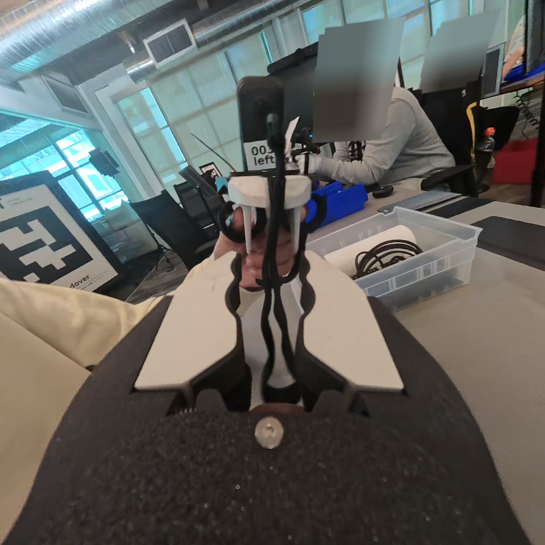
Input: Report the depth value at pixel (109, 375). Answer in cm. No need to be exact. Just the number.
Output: 6
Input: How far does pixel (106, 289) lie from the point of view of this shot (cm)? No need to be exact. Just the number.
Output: 63
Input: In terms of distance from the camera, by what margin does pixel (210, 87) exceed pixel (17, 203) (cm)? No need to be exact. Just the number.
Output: 383
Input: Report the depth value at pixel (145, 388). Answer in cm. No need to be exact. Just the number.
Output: 6
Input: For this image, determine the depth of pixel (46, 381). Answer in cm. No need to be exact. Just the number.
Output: 33
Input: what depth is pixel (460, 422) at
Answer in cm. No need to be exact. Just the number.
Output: 6
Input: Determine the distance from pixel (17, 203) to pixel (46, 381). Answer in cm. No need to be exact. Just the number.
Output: 42
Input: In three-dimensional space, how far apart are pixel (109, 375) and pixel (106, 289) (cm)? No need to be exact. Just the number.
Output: 70
